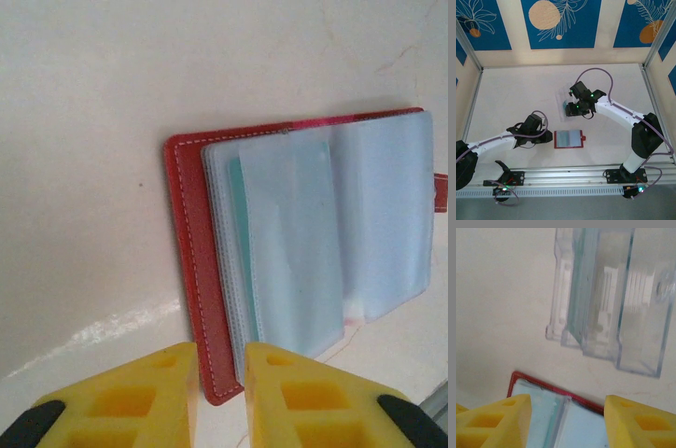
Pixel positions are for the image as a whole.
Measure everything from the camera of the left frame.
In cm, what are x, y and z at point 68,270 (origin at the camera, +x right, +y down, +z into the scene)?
(-4.8, 1.4, 11.1)

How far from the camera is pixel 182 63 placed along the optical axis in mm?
126

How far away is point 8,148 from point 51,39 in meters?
0.033

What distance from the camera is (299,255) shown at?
15.0 centimetres

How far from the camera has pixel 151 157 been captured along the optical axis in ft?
0.404

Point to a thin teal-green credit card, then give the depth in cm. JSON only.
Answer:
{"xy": [243, 227], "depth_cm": 13.3}

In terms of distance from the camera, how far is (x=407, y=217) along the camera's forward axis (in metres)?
0.186

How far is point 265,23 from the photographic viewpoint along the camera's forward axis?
144 millimetres

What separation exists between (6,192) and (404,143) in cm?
17.0

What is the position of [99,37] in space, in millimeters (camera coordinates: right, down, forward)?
(-37, -56, 109)

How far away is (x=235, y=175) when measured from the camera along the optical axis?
0.421 feet

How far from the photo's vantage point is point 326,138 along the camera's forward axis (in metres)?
0.157

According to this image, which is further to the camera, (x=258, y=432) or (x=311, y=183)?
(x=311, y=183)

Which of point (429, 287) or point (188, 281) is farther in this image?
point (429, 287)

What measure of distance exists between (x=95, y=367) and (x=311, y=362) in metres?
0.076

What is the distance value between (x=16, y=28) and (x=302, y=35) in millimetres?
111

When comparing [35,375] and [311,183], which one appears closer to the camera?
[35,375]

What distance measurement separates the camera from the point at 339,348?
195 millimetres
